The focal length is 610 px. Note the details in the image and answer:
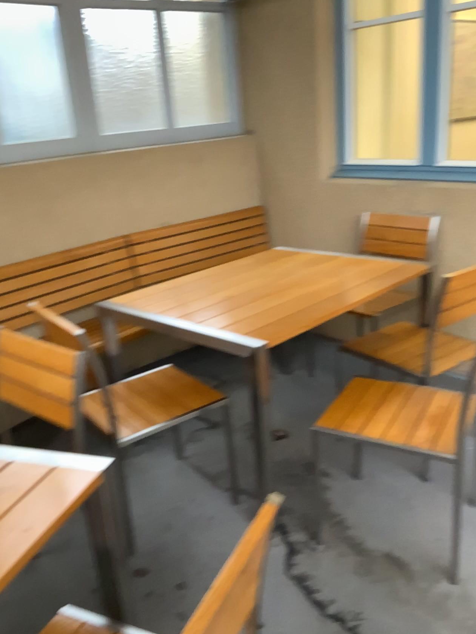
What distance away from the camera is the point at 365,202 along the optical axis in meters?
3.45

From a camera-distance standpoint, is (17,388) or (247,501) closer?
(17,388)

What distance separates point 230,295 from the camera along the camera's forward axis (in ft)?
8.05

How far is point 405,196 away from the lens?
3.26m

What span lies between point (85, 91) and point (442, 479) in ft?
8.77

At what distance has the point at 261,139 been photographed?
3.92m

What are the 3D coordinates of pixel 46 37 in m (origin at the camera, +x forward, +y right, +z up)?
(3.14, -0.99, 1.43)

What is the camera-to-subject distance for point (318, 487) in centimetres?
241

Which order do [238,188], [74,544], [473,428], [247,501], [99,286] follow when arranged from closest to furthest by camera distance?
[74,544] → [247,501] → [473,428] → [99,286] → [238,188]

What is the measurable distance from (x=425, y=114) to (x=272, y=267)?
120cm

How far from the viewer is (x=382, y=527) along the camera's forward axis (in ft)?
7.06

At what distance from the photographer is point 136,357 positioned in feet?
11.8

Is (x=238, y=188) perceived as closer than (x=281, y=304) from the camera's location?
No

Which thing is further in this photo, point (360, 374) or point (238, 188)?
point (238, 188)

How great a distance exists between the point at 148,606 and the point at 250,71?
3152 mm

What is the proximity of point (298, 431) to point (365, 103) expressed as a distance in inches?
94.4

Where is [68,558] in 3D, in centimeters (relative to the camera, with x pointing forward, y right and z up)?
(208, -59, -84)

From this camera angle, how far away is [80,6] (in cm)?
324

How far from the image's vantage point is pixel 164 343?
3770mm

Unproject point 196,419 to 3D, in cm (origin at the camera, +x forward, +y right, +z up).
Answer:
(305, -21, -52)

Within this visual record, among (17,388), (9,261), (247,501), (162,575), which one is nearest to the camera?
(17,388)

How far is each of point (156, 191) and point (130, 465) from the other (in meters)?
1.73

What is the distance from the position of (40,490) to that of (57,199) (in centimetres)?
225
